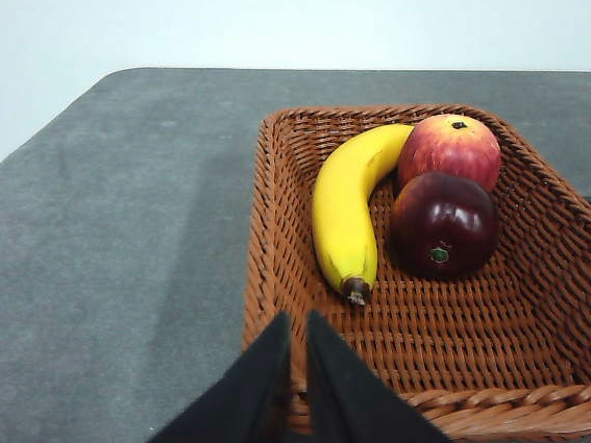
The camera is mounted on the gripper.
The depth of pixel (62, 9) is sixty-six centimetres.
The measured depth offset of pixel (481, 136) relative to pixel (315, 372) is twenty-two centimetres.
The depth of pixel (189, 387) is twenty-five centimetres.
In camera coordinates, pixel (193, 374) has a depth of twenty-five centimetres.
